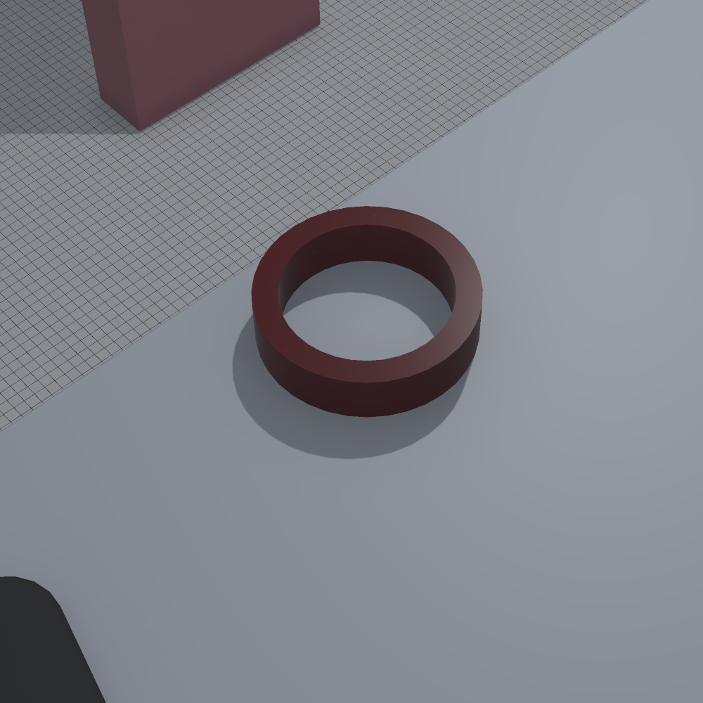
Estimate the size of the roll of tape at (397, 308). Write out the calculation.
Real span ≈ 9.6 cm
Opposite edges: (254, 320), (481, 302)
Span in the image = √((481 - 254)² + (320 - 302)²) = 228 px
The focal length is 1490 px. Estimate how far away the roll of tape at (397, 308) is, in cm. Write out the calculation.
Depth = focal length × real span / span in the image = 1490 × 9.6 / 228 = 62.7 cm
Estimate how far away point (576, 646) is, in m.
0.558
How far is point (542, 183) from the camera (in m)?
0.707
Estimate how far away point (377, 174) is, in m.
1.580
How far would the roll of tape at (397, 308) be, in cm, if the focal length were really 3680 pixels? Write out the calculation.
Depth = focal length × real span / span in the image = 3680 × 9.6 / 228 = 154.9 cm
